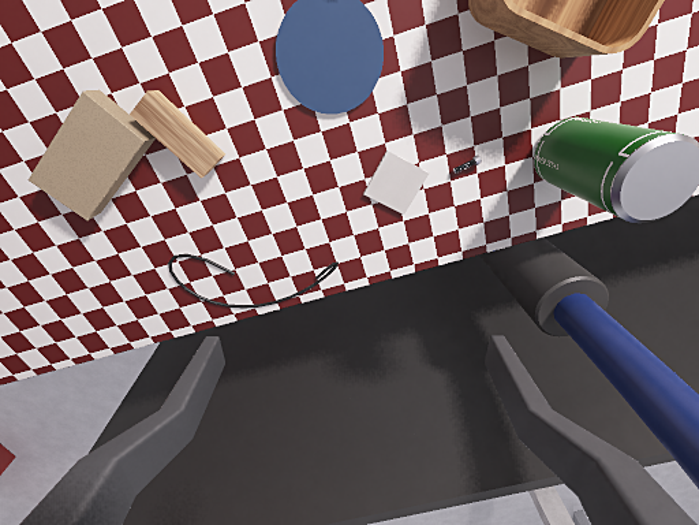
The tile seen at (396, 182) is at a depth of 367 millimetres.
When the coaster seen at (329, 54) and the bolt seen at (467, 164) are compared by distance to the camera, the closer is the coaster.
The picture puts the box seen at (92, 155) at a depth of 322 millimetres.
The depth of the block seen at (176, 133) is 320 millimetres.
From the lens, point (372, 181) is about 366 millimetres away.
